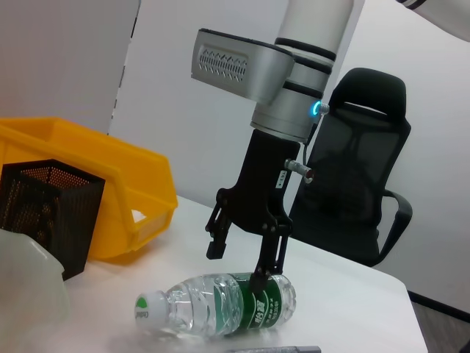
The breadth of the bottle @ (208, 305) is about 5.6 cm.
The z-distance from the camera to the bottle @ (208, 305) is 41.9 cm.
